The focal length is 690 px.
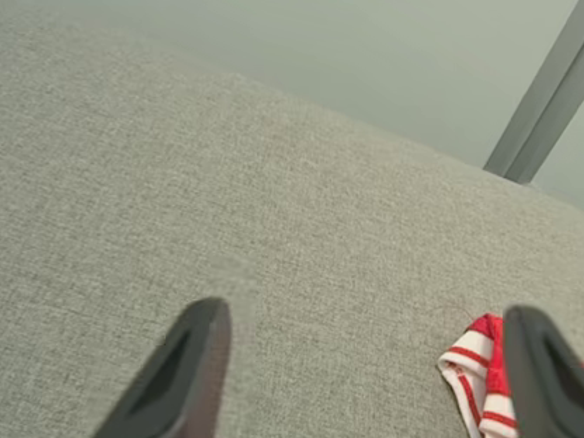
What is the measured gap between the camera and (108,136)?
0.341 m

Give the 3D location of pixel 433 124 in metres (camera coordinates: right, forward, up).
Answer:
(0.157, 0.768, 0.103)

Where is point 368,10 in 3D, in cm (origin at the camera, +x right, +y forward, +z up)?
(7.7, 70.2, 20.4)

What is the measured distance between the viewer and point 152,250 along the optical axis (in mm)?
285

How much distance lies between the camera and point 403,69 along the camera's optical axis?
0.736m

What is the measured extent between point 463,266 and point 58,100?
219 mm

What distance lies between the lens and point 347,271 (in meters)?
0.317

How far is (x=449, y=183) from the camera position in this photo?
0.433 m

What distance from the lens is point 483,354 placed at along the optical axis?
28.9cm

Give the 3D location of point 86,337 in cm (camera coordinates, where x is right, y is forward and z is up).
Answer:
(-7.1, 24.1, -4.1)

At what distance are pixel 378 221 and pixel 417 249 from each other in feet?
0.083

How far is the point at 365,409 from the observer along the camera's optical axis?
0.832 ft

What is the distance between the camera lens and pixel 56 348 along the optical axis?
0.764ft

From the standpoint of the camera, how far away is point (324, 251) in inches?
12.73
